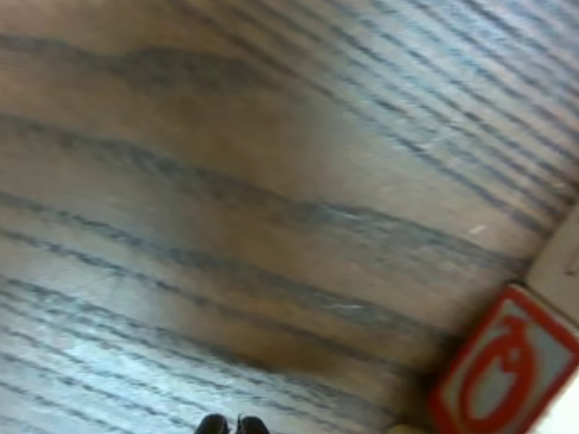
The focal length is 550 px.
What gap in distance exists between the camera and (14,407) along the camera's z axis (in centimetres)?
11.2

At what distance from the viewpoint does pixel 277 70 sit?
0.326ft

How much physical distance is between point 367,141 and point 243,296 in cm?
3.8

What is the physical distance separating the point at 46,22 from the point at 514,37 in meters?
0.082

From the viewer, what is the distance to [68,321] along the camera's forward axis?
108 millimetres

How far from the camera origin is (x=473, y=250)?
0.354 feet

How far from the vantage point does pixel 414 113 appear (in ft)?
0.335

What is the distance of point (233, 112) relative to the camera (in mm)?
101

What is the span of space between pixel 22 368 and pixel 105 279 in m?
0.029

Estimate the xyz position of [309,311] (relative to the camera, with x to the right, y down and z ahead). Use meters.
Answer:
(0.004, 0.019, 0.110)

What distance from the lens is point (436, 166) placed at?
0.104 m

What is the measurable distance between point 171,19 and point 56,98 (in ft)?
0.085

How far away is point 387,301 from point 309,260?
0.017 m

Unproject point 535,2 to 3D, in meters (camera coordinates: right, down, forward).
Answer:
(0.041, -0.036, 0.099)

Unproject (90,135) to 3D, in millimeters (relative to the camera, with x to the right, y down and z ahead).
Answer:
(-38, -15, 100)

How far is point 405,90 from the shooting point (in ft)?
0.331

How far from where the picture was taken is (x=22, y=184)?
0.102 metres
